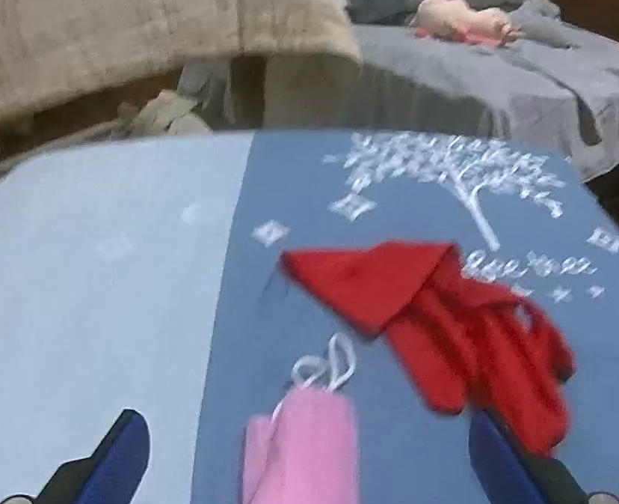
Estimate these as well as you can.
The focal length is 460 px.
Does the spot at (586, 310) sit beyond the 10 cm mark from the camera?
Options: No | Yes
Yes
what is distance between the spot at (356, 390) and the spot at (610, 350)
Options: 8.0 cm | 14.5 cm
14.5 cm
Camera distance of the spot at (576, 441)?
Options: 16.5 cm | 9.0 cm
16.5 cm
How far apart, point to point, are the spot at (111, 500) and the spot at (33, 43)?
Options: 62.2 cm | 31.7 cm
62.2 cm
